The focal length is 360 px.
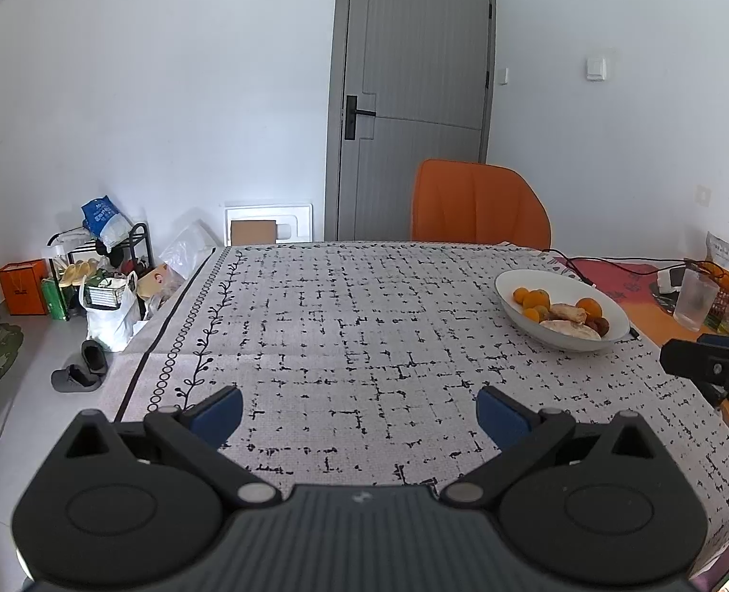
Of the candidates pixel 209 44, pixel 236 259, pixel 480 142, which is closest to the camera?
pixel 236 259

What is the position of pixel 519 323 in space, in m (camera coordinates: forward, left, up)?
(0.404, -0.189, -0.033)

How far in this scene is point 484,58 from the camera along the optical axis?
5.180 feet

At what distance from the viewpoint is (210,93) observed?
4.793 ft

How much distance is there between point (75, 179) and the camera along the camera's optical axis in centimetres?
145.0

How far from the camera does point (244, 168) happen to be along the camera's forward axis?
1.68m

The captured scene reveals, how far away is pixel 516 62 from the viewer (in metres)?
1.39

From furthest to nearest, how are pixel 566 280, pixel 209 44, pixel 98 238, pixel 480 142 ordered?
pixel 480 142 > pixel 98 238 > pixel 209 44 > pixel 566 280

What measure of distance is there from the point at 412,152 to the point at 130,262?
162.8 cm

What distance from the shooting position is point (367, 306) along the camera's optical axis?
44.9 centimetres

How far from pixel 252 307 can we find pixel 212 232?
1558 millimetres

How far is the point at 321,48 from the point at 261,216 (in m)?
0.94

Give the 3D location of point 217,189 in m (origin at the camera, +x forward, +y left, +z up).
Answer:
(1.697, 0.770, 0.562)

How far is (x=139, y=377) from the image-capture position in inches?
11.55

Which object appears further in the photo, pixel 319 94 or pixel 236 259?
pixel 319 94

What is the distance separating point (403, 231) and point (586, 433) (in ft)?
6.40

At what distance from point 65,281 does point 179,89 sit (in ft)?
4.03

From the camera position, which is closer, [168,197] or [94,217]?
[94,217]

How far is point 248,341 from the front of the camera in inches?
14.49

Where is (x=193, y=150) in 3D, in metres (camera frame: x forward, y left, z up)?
(1.578, 0.885, 0.759)

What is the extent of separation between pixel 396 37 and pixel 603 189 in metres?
1.26

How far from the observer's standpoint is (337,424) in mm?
277

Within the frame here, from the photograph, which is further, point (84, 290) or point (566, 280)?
point (84, 290)
